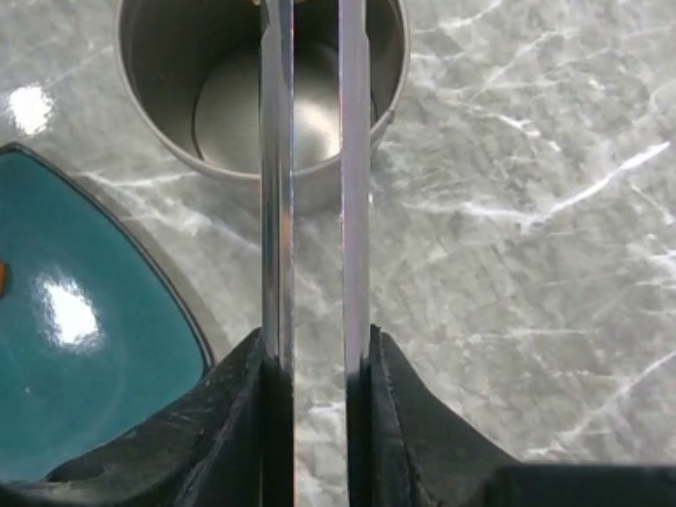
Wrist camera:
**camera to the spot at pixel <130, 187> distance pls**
39.9 cm from the camera.

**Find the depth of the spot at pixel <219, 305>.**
The camera is 39.8 cm from the spot at pixel <219, 305>.

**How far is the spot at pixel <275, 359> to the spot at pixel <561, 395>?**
Around 31.8 cm.

